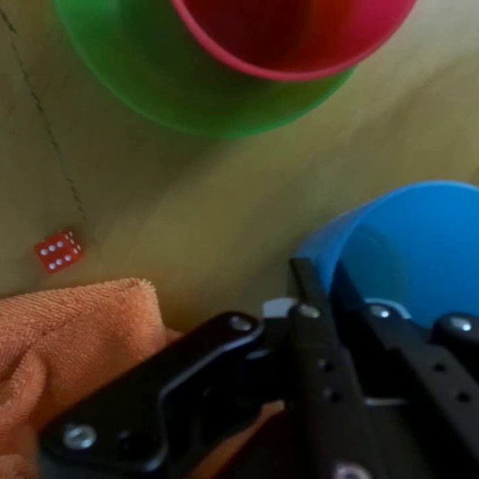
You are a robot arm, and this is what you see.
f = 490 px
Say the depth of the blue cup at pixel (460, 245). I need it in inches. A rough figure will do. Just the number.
7

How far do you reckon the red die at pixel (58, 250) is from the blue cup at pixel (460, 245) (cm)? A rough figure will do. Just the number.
17

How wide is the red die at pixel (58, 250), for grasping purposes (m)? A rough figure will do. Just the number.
0.02

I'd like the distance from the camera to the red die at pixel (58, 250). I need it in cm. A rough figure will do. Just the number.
22

